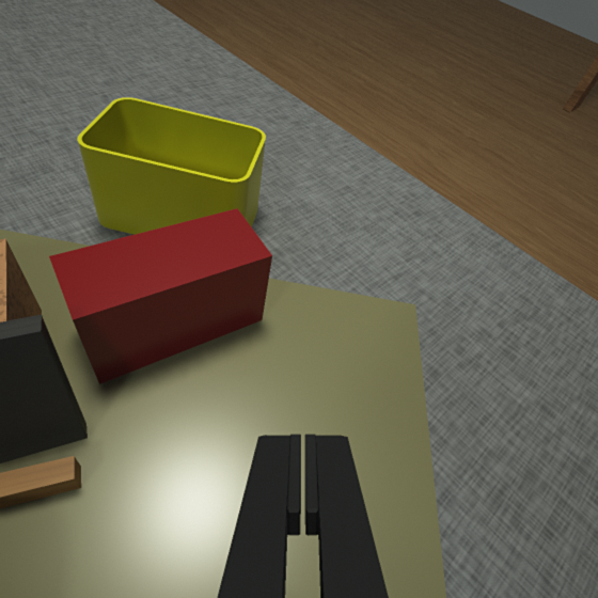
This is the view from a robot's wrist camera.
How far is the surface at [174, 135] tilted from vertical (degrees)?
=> Roughly 0°
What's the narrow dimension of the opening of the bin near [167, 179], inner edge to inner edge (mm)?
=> Roughly 61 millimetres
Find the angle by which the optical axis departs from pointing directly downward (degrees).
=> Roughly 40°
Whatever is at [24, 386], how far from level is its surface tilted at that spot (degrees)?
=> Roughly 78°
